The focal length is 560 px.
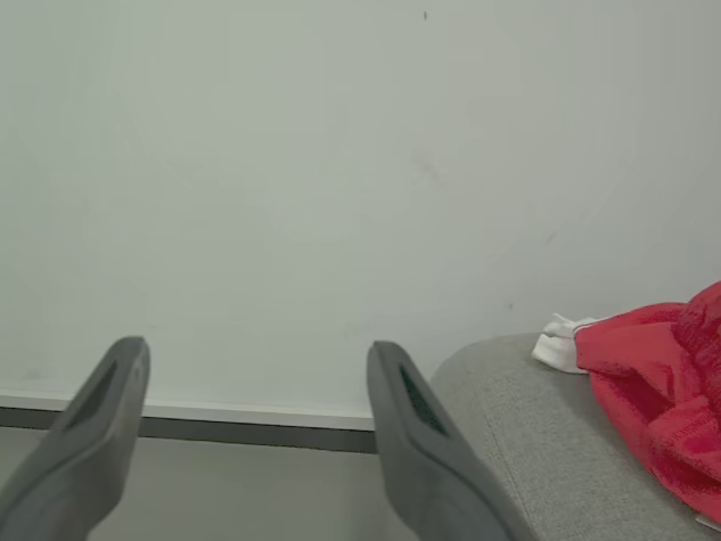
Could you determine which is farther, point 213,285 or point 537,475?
point 213,285

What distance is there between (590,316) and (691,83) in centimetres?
28.9

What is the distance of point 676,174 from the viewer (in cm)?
71.7

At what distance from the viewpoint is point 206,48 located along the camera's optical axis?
634 millimetres

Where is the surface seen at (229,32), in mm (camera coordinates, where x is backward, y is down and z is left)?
(-630, -268, 148)

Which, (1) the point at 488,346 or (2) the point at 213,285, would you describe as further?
(2) the point at 213,285

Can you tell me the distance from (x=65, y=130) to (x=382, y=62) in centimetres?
39.0

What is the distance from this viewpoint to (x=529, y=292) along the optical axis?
30.20 inches

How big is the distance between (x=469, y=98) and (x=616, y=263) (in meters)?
0.284

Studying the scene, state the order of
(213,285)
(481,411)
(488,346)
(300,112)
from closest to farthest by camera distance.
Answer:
(481,411)
(488,346)
(300,112)
(213,285)

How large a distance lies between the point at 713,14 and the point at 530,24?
19.0cm

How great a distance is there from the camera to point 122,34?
621 millimetres

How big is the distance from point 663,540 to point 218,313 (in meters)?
0.587

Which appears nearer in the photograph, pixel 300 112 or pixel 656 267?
pixel 300 112

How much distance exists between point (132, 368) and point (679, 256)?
79.4 centimetres

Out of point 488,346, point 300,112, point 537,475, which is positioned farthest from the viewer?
point 300,112

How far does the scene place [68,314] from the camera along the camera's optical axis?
744 mm

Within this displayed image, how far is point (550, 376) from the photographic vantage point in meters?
0.437

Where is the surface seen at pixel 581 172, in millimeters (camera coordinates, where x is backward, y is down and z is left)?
(-711, -114, -254)

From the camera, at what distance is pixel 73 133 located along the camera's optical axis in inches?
25.78

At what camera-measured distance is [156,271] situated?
28.66 inches

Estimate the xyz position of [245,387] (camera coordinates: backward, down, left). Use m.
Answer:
(-0.803, 0.174, 0.171)

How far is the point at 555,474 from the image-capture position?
13.78 inches
